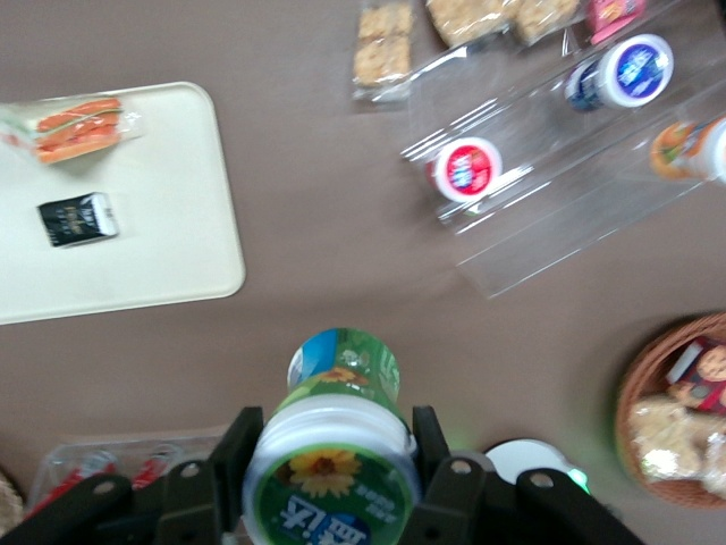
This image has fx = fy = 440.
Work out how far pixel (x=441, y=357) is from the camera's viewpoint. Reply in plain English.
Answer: Its depth is about 61.2 cm.
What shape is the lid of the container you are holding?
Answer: Round
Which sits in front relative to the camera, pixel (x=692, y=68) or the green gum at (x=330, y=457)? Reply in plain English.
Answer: That's the green gum at (x=330, y=457).
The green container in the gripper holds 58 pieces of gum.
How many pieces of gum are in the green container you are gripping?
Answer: The green container holds 58 pieces of gum.
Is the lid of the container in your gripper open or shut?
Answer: Shut
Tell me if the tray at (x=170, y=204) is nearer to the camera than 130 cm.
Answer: yes
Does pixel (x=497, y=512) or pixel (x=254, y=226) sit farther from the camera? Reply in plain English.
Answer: Pixel (x=254, y=226) is more distant.
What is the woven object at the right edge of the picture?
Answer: A wicker basket
